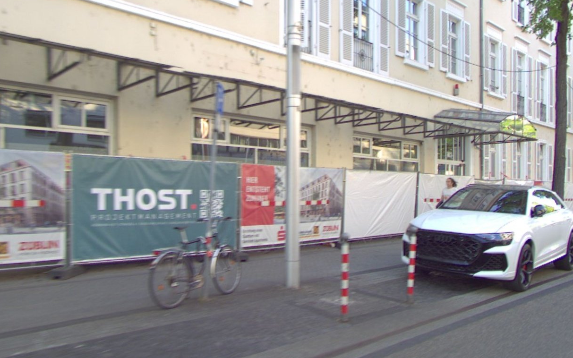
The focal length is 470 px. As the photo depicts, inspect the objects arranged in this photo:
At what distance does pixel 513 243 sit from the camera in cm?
767

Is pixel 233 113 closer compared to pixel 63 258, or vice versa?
pixel 63 258

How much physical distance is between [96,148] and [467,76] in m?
14.8

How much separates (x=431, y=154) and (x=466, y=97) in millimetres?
3286

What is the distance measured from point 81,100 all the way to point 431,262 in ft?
22.6

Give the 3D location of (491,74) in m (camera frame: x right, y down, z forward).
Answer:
(8.48, -4.17, 20.34)

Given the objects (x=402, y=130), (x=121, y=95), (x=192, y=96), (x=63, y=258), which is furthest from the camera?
(x=402, y=130)

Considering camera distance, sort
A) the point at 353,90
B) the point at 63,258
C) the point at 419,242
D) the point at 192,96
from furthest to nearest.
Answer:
the point at 353,90, the point at 192,96, the point at 63,258, the point at 419,242

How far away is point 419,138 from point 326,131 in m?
5.00

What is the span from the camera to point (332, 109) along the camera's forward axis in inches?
518

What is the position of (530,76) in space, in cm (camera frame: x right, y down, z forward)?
(1149, -467, 2330)

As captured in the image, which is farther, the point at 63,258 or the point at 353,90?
the point at 353,90

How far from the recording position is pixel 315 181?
11.5 meters

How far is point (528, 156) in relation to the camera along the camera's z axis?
913 inches

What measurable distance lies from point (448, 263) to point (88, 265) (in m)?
6.26

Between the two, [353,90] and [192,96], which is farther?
[353,90]

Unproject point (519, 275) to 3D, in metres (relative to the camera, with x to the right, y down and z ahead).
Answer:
(3.69, 1.48, 7.76)

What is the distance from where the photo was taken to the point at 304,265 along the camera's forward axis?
920 cm

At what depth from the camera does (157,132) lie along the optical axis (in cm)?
934

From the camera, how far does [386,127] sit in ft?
47.8

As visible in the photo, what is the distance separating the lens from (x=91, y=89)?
8419 millimetres

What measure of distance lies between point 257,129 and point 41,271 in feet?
25.7

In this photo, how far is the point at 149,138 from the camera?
9.22 meters
